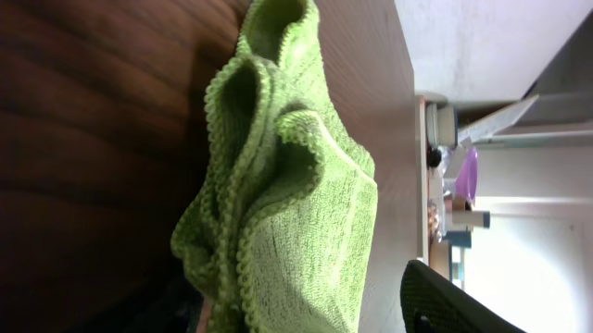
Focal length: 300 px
In the robot's wrist image, does the tool tip move up or down to aim at the green cloth at (272,237)?

up

Looking at the image, how far left or right of the fingertips is the green cloth at (272,237)?

left by 0.7 centimetres

Estimate how far from the lens the green cloth at (272,237) is.

9.3 centimetres

